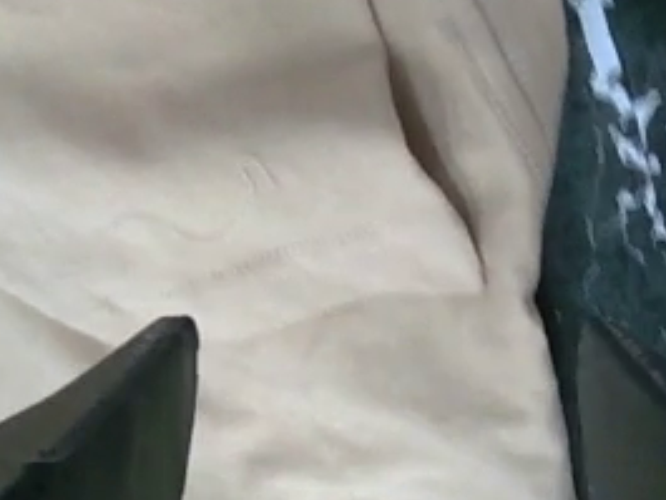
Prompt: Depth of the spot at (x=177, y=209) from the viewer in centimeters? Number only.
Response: 26.0

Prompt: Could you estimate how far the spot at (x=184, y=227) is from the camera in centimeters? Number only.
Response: 26.3

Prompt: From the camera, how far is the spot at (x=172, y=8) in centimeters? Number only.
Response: 22.8

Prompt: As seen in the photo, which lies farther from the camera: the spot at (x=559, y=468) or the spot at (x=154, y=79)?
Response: spot at (x=559, y=468)

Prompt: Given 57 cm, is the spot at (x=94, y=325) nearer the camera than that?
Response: Yes

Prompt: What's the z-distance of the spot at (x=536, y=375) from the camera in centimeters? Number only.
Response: 26.2

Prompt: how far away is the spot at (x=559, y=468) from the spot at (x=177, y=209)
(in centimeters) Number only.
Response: 12.9

